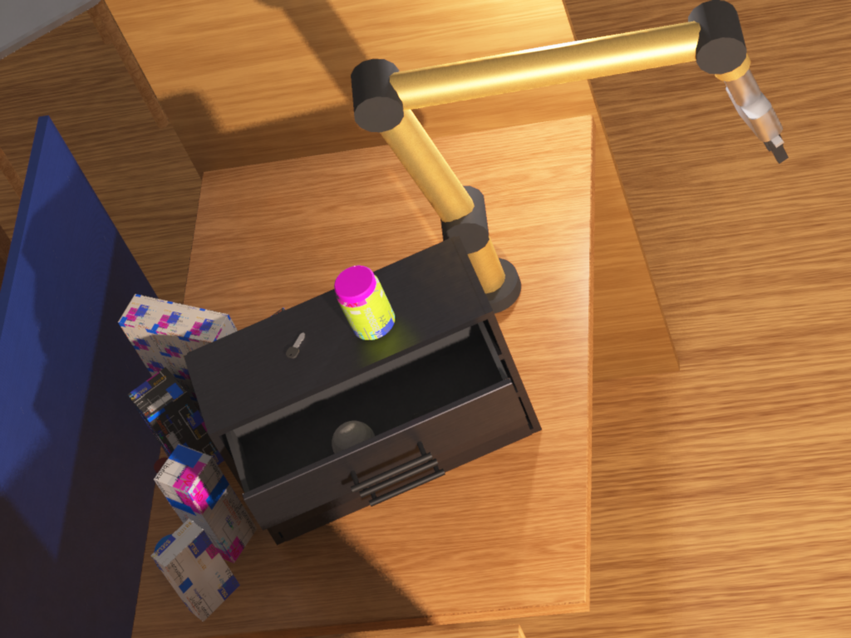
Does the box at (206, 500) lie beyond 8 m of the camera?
No
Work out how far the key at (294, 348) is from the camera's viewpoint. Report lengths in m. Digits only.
3.40
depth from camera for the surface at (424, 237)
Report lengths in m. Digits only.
3.91
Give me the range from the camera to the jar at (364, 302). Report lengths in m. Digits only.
3.30
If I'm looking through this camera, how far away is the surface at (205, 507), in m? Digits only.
3.48
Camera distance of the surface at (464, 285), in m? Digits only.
3.39
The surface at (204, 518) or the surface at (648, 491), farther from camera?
surface at (648, 491)
